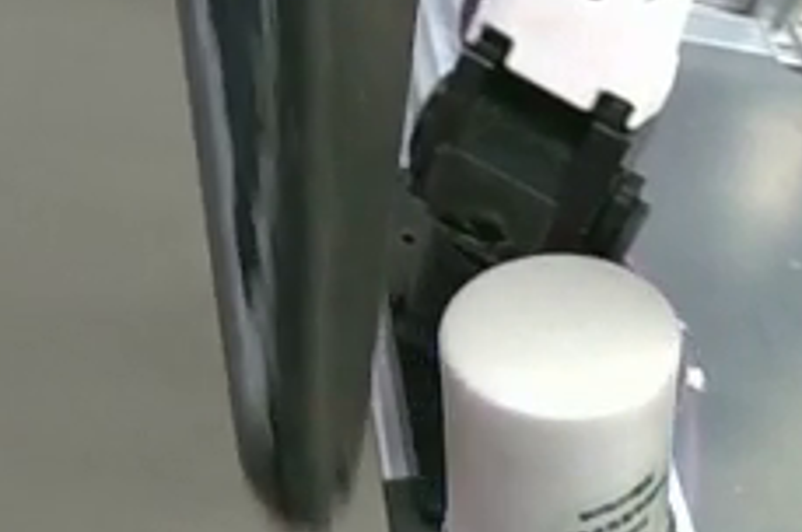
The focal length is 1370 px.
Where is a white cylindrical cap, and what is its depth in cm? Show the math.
Location: (558, 348)
Opposite edges: (450, 476), (667, 476)
Size in the image = 667 − 450 = 217 px
Real size ≈ 1.4 cm
Depth = focal length × real size / size in the image = 1370 × 1.4 / 217 = 8.8 cm
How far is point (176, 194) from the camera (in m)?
0.596
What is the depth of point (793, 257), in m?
0.714
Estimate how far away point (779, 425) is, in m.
0.628
